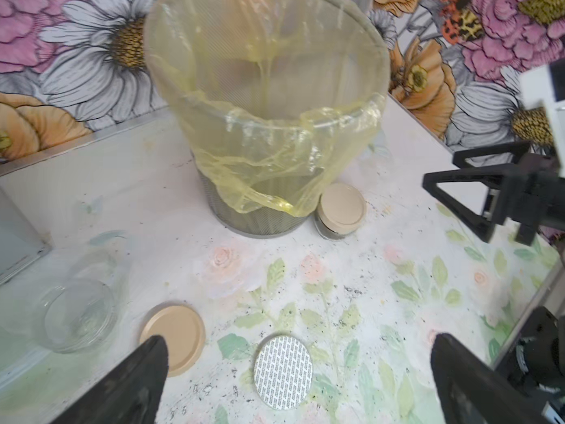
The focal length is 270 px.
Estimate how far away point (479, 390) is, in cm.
7.2
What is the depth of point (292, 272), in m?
0.453
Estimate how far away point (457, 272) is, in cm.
50.5
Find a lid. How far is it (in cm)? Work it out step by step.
Pixel: (175, 322)
Edge pixels: (155, 313), (196, 360)
Apparent size = √((196 − 155)² + (360 − 313)²) = 62 px
True size ≈ 8.2 cm
Distance = focal length × true size / apparent size = 270 × 8.2 / 62 = 35.7 cm
